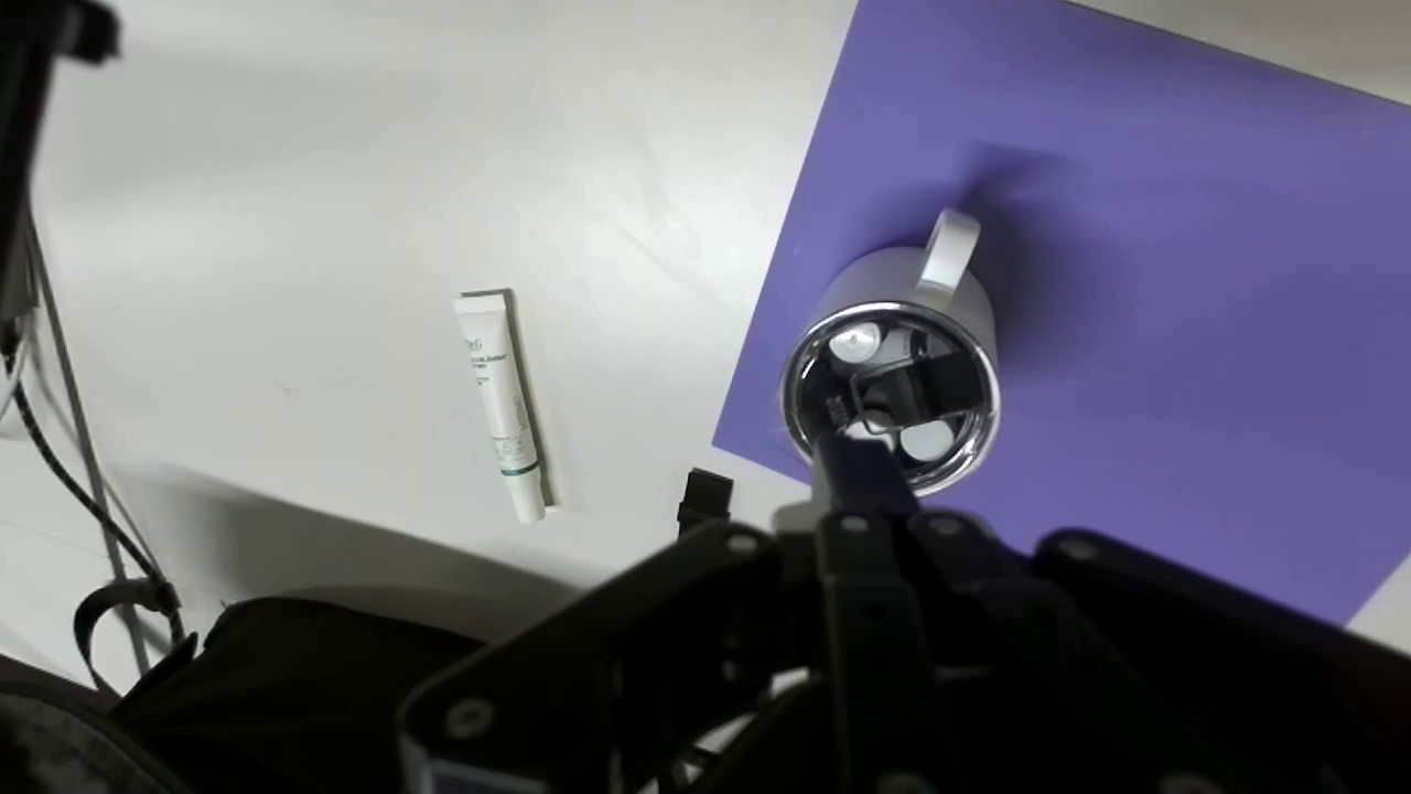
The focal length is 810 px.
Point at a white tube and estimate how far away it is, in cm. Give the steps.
Pixel: (503, 393)
Opposite edges: (477, 294), (539, 519)
Span in the image = √((539 − 477)² + (519 − 294)²) = 233 px
Actual span ≈ 14.4 cm
Distance from the camera = focal length × actual span ÷ span in the image = 810 × 14.4 ÷ 233 = 50.1 cm
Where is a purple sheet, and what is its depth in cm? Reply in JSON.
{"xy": [1167, 364], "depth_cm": 37.7}
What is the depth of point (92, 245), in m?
0.54
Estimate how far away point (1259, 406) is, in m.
0.37
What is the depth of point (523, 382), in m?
0.49
